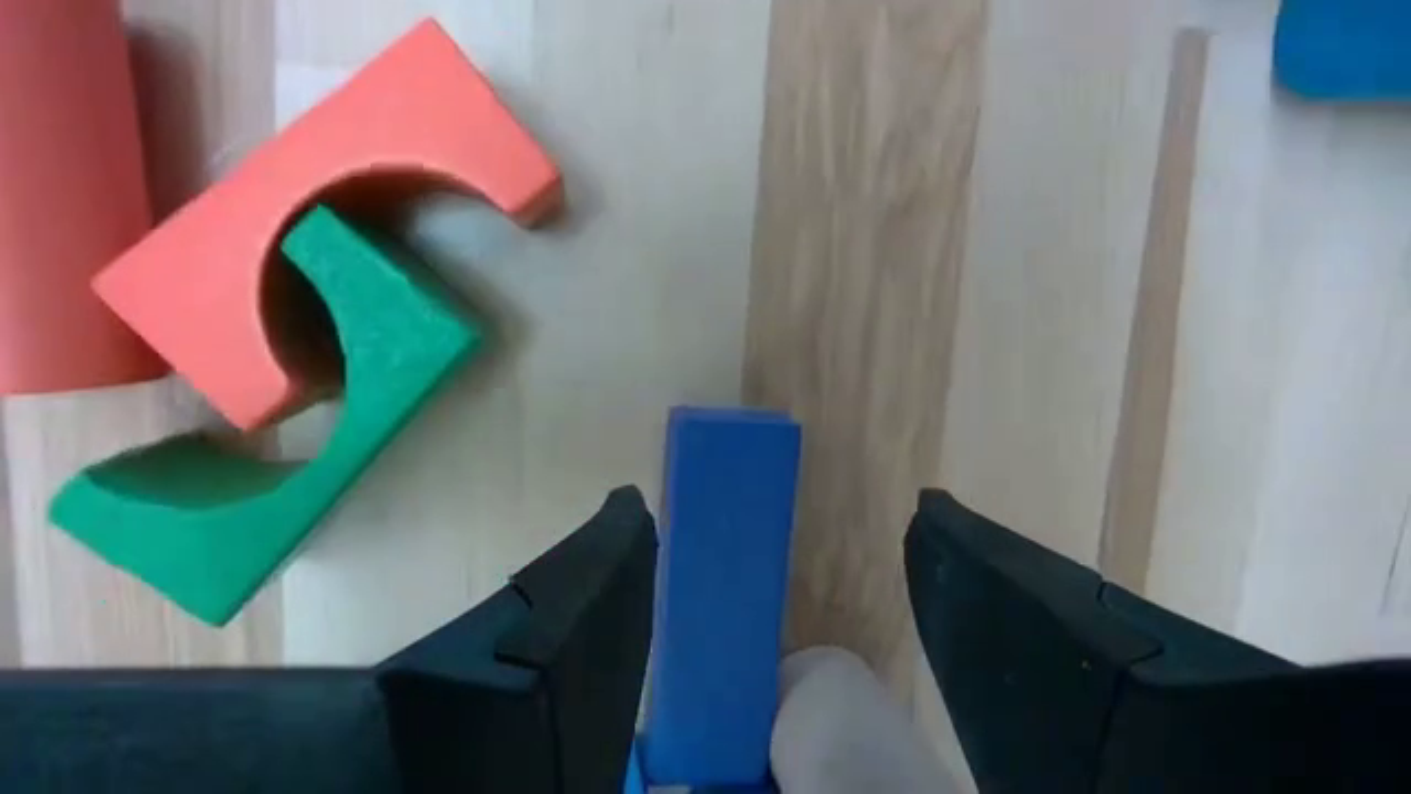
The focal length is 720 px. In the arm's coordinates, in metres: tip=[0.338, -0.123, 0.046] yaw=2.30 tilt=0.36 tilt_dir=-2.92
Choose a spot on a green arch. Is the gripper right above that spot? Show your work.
Green arch: at (393, 358)
Spot straight below the gripper: (742, 499)
Error right in the image ≈ -0.057 m
Error up in the image ≈ 0.026 m
Image right, in the arm's axes = (cos(yaw), sin(yaw)) = (cos(2.30), sin(2.30)) = (-0.666, 0.746)
Image up, in the arm's axes = (-sin(yaw), cos(yaw)) = (-0.746, -0.666)
Move = error right * image right + error up * image up = -0.057 * (-0.666, 0.746) + 0.026 * (-0.746, -0.666) = (0.019, -0.060) m
Target = tip + move = (0.338, -0.123) + (0.019, -0.060) = (0.357, -0.183) m
Distance to move = sqrt(0.019^2 + (-0.060)^2) = 0.063 m
Lined up (within 0.02 m)? 0.063 >= 0.02, so no
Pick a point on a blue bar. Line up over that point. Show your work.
Blue bar: at (724, 578)
Spot straight below the gripper: (742, 499)
Error right in the image ≈ -0.003 m
Error up in the image ≈ -0.016 m
Image right, in the arm's axes = (cos(yaw), sin(yaw)) = (cos(2.30), sin(2.30)) = (-0.666, 0.746)
Image up, in the arm's axes = (-sin(yaw), cos(yaw)) = (-0.746, -0.666)
Move = error right * image right + error up * image up = -0.003 * (-0.666, 0.746) + (-0.016) * (-0.746, -0.666) = (0.014, 0.008) m
Target = tip + move = (0.338, -0.123) + (0.014, 0.008) = (0.352, -0.115) m
Distance to move = sqrt(0.014^2 + 0.008^2) = 0.016 m
Lined up before moving (within 0.02 m)? 0.016 < 0.02, so yes
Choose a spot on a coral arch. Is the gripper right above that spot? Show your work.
Coral arch: at (331, 148)
Spot straight below the gripper: (742, 499)
Error right in the image ≈ -0.065 m
Error up in the image ≈ 0.055 m
Image right, in the arm's axes = (cos(yaw), sin(yaw)) = (cos(2.30), sin(2.30)) = (-0.666, 0.746)
Image up, in the arm's axes = (-sin(yaw), cos(yaw)) = (-0.746, -0.666)
Move = error right * image right + error up * image up = -0.065 * (-0.666, 0.746) + 0.055 * (-0.746, -0.666) = (0.002, -0.085) m
Target = tip + move = (0.338, -0.123) + (0.002, -0.085) = (0.340, -0.208) m
Distance to move = sqrt(0.002^2 + (-0.085)^2) = 0.085 m
Lined up (within 0.02 m)? 0.085 >= 0.02, so no
